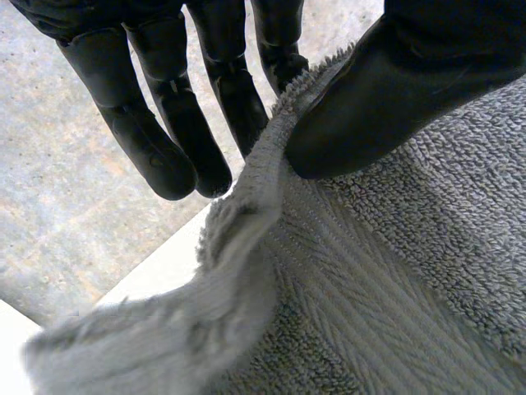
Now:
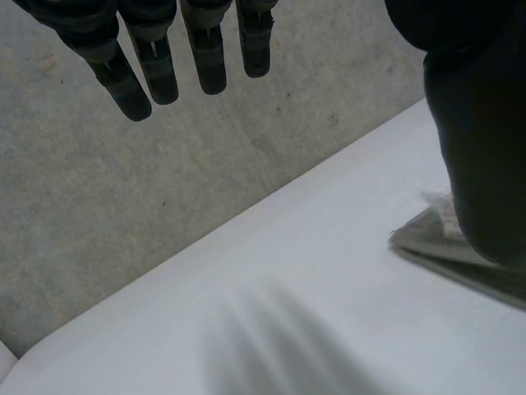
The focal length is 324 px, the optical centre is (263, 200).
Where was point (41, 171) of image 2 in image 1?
[34, 129]
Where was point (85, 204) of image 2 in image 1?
[95, 161]
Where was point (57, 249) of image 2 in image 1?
[74, 218]
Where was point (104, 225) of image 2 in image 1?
[121, 182]
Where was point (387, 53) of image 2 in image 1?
out of view
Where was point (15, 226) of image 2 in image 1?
[20, 198]
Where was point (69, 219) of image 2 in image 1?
[80, 181]
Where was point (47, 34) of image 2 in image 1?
out of view
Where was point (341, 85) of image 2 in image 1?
out of view
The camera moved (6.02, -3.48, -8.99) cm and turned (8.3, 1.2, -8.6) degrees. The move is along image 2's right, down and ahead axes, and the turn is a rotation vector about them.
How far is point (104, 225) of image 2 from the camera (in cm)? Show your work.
In image 1: (121, 182)
Lens distortion: small
With the camera's turn undone = (121, 182) rotated by (-8.3, -1.2, 8.6) degrees = (114, 207)
Parallax in y = 207 − 225 = -18 px
Pixels from centre = 207 − 200 = 7 px
Depth = (focal length × move down − pixels from centre × move ahead) ÷ parallax = (324 × (-3.48) − 7 × (-8.99)) ÷ (-18) = (-1127.52 − (-62.93)) ÷ (-18) = -1064.59 ÷ (-18) = 59.1 cm
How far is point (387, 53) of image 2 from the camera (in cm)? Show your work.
In image 1: out of view, so can't triangulate
Depth ≈ 78.2 cm
